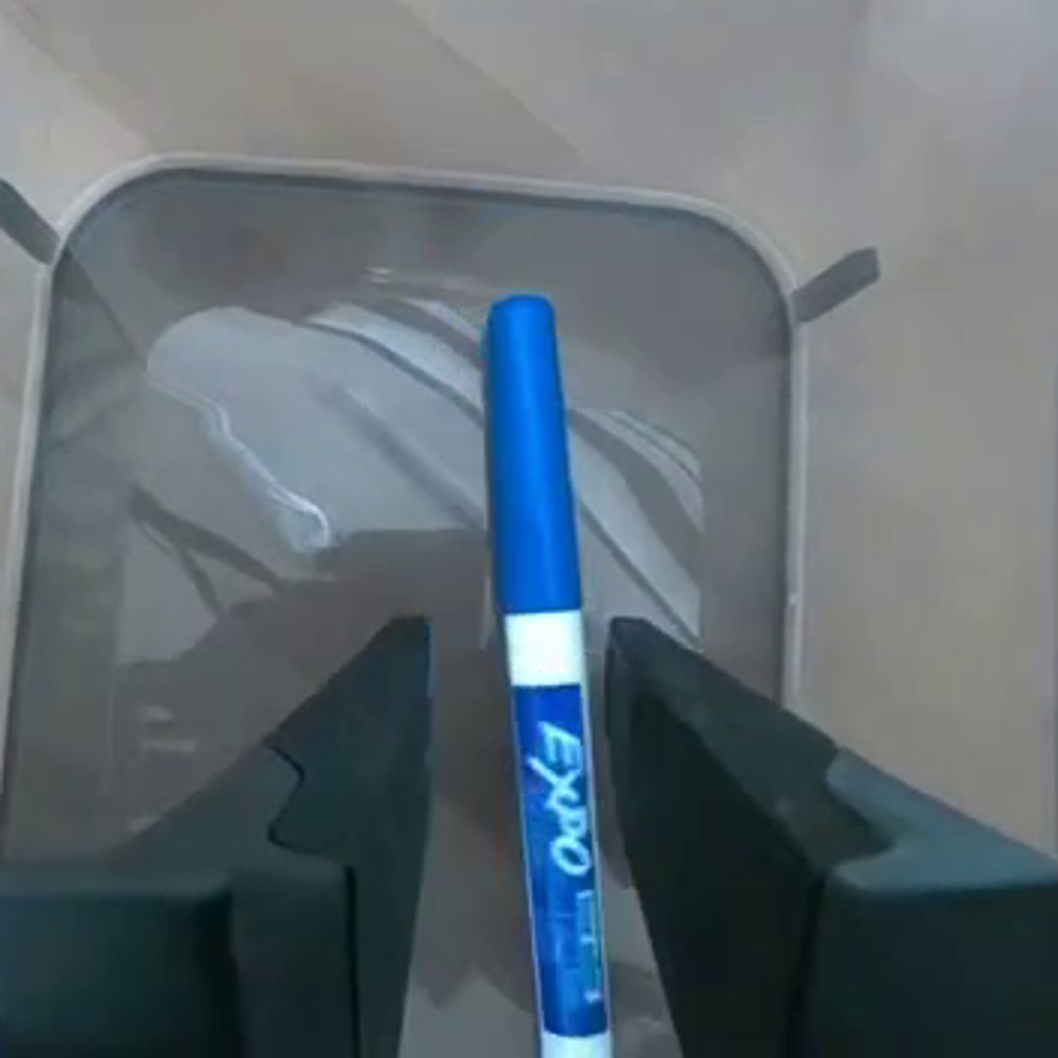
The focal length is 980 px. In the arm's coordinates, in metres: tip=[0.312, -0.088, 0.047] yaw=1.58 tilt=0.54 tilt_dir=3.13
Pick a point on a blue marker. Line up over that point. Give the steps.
Blue marker: at (530, 605)
Where the gripper would land: (526, 685)
Gap right in the picture ~ 0.000 m
Gap up in the picture ~ 0.008 m
Picture right, in the arm's axes = (cos(yaw), sin(yaw)) = (cos(1.58), sin(1.58)) = (-0.009, 1.000)
Picture up, in the arm's axes = (-sin(yaw), cos(yaw)) = (-1.000, -0.009)
Move = gap right * picture right + gap up * picture up = 0.000 * (-0.009, 1.000) + 0.008 * (-1.000, -0.009) = (-0.008, 0.000) m
Goal = tip + move = (0.312, -0.088) + (-0.008, 0.000) = (0.304, -0.088) m
Distance to move = sqrt((-0.008)**2 + 0.000**2) = 0.008 m
Lined up already (within 0.02 m)? 0.008 < 0.02, so yes
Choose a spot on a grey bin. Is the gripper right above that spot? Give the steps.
Grey bin: at (49, 578)
Where the gripper would land: (526, 685)
Gap right in the picture ~ -0.070 m
Gap up in the picture ~ 0.018 m
Picture right, in the arm's axes = (cos(yaw), sin(yaw)) = (cos(1.58), sin(1.58)) = (-0.009, 1.000)
Picture up, in the arm's axes = (-sin(yaw), cos(yaw)) = (-1.000, -0.009)
Move = gap right * picture right + gap up * picture up = -0.070 * (-0.009, 1.000) + 0.018 * (-1.000, -0.009) = (-0.017, -0.070) m
Goal = tip + move = (0.312, -0.088) + (-0.017, -0.070) = (0.295, -0.158) m
Distance to move = sqrt((-0.017)**2 + (-0.070)**2) = 0.072 m
Lined up (within 0.02 m)? 0.072 >= 0.02, so no
